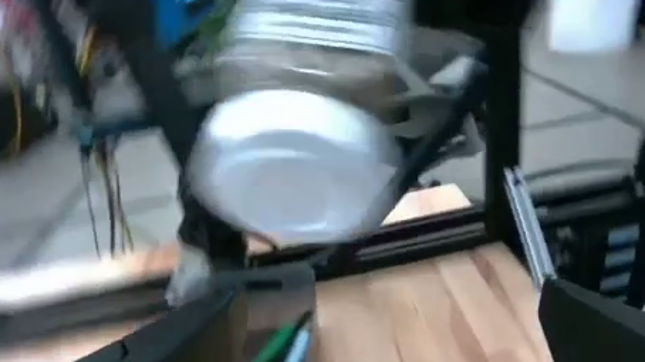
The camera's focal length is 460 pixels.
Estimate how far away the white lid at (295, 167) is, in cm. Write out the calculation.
True size ≈ 4.5 cm
Edges: (200, 138), (380, 193)
Size in pixels = √((380 - 200)² + (193 - 138)²) = 188 px
Distance from the camera = focal length × true size / size in pixels = 460 × 4.5 / 188 = 11.0 cm
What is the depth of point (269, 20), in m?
0.121
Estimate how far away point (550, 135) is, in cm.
290.2
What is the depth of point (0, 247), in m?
2.644
